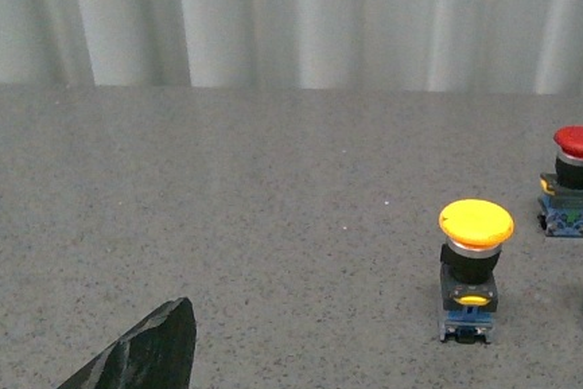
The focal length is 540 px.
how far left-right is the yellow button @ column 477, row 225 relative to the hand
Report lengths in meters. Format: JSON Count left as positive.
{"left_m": -0.051}
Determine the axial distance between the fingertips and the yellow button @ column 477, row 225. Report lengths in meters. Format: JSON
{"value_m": 0.151}
